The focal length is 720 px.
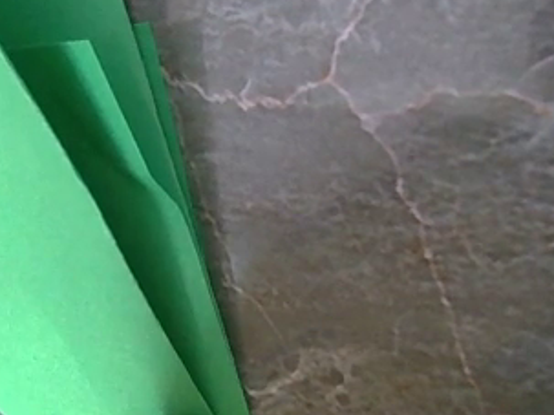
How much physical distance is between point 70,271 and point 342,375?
0.112ft

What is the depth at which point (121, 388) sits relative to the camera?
0.089 m

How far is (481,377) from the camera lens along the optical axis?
7.4cm

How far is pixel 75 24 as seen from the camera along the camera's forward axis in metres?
0.075

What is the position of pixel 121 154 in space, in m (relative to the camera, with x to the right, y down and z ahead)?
(-0.017, -0.006, 0.078)

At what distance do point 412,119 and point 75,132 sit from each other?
0.037m

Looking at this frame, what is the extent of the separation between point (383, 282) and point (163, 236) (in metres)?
0.025

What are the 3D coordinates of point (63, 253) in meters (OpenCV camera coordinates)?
(-0.026, 0.006, 0.084)

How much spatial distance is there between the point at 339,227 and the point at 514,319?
19 millimetres

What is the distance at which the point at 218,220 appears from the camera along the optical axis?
0.081 m

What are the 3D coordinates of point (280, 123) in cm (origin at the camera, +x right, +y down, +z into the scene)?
(0.0, -0.9, 7.4)

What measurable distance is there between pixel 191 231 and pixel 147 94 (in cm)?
1.6

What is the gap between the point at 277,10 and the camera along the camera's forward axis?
70 mm

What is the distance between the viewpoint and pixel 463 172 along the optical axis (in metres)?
0.068

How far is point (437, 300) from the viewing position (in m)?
0.073

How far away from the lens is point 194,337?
84 mm

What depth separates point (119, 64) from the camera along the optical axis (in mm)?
76
